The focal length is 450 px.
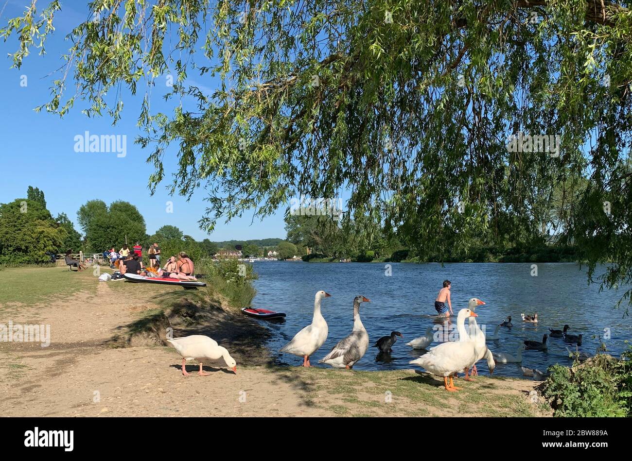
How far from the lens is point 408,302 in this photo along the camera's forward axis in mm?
30703

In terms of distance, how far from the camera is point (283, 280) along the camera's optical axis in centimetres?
5653

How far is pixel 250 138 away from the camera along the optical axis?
310 inches

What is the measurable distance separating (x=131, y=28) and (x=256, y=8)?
222cm

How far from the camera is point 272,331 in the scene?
19.0 metres

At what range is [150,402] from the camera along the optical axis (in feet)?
22.5

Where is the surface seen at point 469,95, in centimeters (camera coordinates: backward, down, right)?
(-750, -224, 256)

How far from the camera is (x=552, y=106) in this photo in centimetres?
784

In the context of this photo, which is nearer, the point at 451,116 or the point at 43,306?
the point at 451,116

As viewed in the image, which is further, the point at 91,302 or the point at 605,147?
the point at 91,302

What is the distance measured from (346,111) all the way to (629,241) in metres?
5.46

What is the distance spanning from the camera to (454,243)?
303 inches

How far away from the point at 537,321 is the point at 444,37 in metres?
18.1

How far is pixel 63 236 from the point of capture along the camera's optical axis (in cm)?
5841

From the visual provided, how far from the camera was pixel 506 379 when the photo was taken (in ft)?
31.4

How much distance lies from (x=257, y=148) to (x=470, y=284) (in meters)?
39.7

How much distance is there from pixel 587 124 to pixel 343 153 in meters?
3.87

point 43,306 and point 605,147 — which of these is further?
point 43,306

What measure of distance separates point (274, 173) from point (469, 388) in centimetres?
520

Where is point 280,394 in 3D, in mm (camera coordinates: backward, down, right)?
(-7180, 2615, -569)
